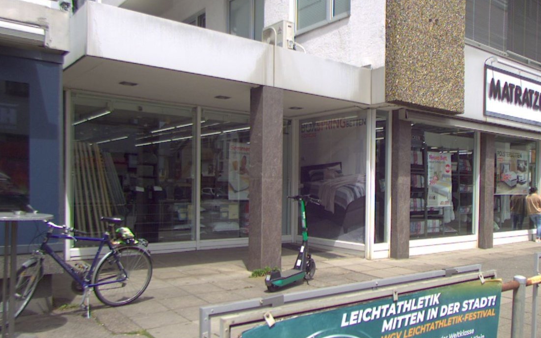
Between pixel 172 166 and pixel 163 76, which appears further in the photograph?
pixel 172 166

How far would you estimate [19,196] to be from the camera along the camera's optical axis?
534cm

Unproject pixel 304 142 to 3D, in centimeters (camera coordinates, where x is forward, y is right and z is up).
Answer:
(1116, 80, 57)

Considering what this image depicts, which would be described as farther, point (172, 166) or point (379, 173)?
point (172, 166)

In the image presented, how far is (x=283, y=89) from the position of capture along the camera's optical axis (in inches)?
311

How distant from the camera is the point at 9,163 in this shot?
17.3 feet

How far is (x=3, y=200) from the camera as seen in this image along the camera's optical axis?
207 inches

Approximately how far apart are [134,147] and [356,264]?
466 inches

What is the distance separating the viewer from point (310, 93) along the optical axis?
8.57m

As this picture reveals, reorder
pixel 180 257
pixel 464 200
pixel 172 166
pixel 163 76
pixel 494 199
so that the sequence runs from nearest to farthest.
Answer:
pixel 163 76 → pixel 180 257 → pixel 494 199 → pixel 464 200 → pixel 172 166

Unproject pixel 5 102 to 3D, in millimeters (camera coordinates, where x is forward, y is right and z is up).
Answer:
(5280, -2687, 650)

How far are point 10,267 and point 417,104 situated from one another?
7197mm

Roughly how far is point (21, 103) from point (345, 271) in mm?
5111

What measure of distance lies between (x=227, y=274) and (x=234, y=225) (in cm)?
322

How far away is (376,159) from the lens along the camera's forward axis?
30.7 ft

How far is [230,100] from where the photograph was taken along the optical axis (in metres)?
9.43

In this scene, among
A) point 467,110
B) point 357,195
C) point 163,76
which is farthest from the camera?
point 467,110

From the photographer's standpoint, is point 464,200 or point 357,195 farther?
point 464,200

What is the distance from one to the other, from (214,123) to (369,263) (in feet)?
18.2

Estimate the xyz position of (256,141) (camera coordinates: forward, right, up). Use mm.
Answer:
(7817, -195, 421)

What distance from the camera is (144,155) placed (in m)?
18.1

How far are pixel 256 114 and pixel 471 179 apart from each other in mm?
6958

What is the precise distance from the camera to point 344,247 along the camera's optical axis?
994 centimetres
